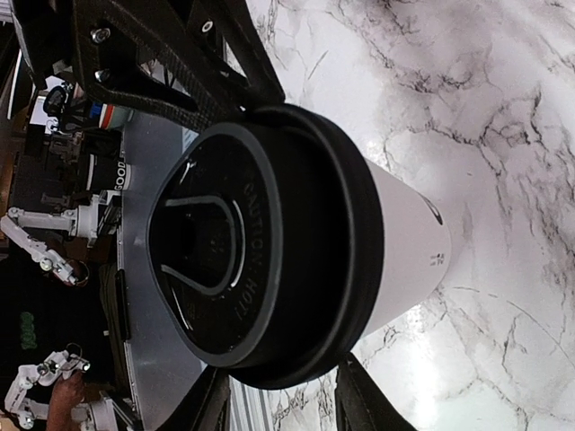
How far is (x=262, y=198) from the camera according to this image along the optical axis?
72mm

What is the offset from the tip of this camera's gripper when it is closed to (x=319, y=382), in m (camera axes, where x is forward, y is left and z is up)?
(0.105, -0.027, -0.069)

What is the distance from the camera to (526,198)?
116 millimetres

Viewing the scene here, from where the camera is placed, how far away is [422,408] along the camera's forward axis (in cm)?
14.0

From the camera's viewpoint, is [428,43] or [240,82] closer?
[240,82]

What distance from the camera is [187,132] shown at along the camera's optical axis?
1.358 feet

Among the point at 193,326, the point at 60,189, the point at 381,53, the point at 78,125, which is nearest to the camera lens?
the point at 193,326

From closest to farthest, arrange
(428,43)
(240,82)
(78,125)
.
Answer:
1. (240,82)
2. (428,43)
3. (78,125)

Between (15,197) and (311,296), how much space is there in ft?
11.70

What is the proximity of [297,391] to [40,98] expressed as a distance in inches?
160.43

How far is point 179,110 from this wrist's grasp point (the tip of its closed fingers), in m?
0.10

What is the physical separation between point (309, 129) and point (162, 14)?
0.06m

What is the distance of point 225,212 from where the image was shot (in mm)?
85

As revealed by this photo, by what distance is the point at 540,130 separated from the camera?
11.0 centimetres

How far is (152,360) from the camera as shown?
0.47m

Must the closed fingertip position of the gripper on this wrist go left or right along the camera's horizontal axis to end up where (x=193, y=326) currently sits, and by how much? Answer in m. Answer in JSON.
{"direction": "left", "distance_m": 0.028}

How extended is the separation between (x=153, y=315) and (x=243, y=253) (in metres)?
0.47

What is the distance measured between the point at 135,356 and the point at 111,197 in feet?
1.25

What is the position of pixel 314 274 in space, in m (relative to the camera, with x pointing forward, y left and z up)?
(0.067, -0.007, -0.013)

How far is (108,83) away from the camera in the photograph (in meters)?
0.11

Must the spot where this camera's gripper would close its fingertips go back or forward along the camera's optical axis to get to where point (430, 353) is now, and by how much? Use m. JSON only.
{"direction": "forward", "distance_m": 0.050}

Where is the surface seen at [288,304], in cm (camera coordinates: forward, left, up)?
(6.5, -0.2, -2.0)

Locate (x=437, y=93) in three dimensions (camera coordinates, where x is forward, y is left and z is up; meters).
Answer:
(0.154, -0.091, 0.069)

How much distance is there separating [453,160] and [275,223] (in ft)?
0.42

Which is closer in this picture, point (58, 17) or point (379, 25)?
point (58, 17)

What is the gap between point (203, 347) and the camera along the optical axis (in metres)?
0.08

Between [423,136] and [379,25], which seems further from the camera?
[379,25]
